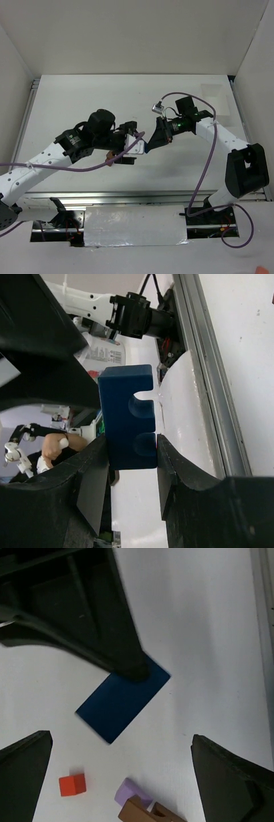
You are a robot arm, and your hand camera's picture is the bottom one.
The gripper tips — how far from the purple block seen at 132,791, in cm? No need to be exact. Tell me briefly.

My estimate: 24cm.

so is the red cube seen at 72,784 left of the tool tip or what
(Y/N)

Y

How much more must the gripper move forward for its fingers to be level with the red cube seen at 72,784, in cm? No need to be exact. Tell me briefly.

9cm more.

